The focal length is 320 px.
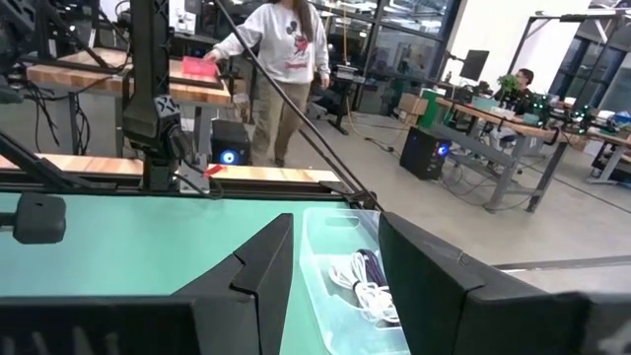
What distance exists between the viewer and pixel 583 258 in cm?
237.7

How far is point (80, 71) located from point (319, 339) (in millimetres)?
1490

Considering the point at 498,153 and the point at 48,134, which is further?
the point at 498,153

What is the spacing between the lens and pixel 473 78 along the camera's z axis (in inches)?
138.19

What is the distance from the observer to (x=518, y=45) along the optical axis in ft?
11.26

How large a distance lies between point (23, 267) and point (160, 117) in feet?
0.80

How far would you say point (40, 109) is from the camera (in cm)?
133.7

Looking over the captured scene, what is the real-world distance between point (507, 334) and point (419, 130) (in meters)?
3.53

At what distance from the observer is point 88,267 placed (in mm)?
366

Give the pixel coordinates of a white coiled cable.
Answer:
[360,286]

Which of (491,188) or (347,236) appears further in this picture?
(491,188)

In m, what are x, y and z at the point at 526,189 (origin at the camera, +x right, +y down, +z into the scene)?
(1.997, 0.147, 2.950)

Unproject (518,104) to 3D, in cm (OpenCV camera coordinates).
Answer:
(191.0, -65.3, 294.3)

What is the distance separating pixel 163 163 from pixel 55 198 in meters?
0.21

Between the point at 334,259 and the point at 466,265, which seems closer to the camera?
the point at 466,265

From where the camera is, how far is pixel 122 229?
17.18 inches

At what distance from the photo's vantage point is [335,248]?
1.563 ft

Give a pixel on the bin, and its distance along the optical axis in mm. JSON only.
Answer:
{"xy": [344, 266], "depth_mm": 457}

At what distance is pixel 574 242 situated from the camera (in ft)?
8.55
